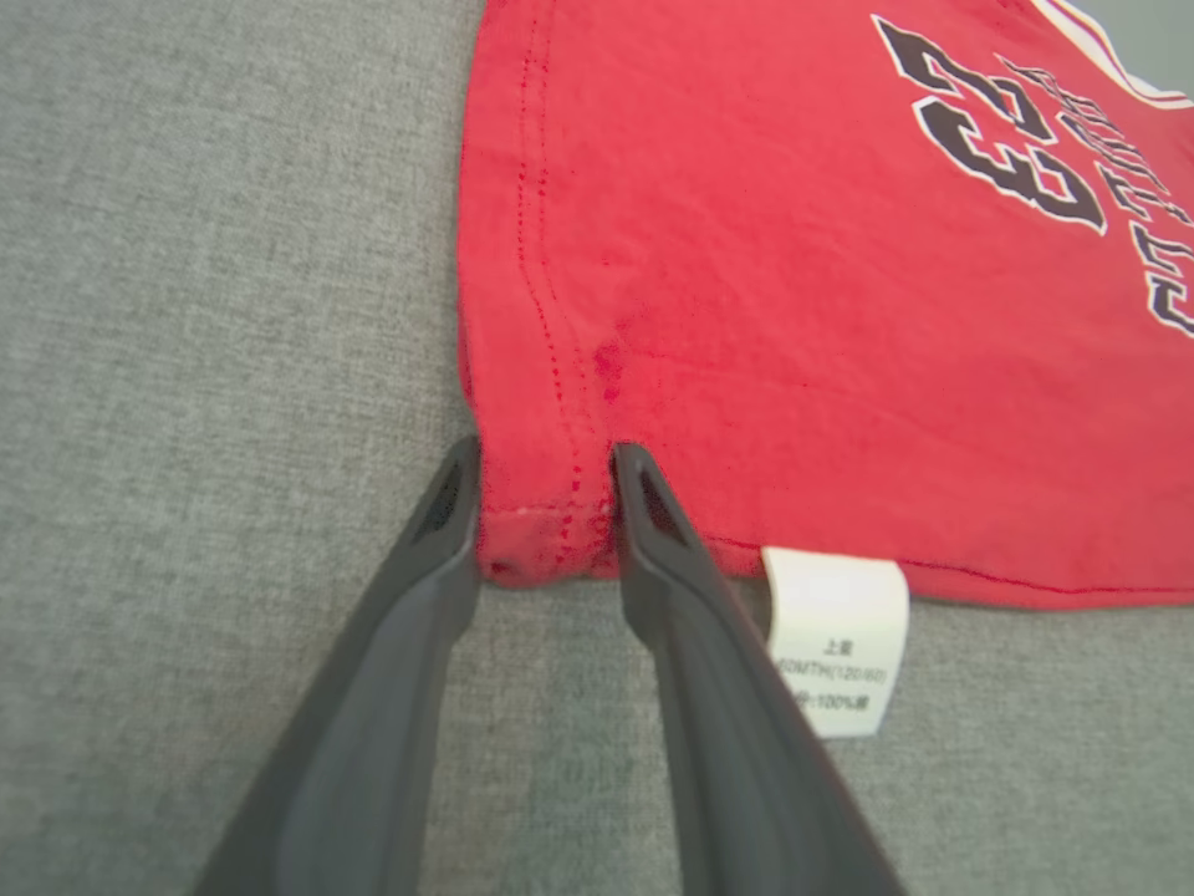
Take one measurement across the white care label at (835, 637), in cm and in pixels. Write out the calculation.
Real size ≈ 3.0 cm
Endpoints: (835, 555), (835, 737)
Size in the image = 737 − 555 = 182 px
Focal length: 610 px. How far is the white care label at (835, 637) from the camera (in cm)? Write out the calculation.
Distance = focal length × real size ÷ size in the image = 610 × 3.0 ÷ 182 = 10.1 cm
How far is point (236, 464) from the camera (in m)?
0.09
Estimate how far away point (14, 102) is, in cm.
10.0
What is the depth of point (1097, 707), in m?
0.12
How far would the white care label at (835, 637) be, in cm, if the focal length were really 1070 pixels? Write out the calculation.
Distance = focal length × real size ÷ size in the image = 1070 × 3.0 ÷ 182 = 17.6 cm
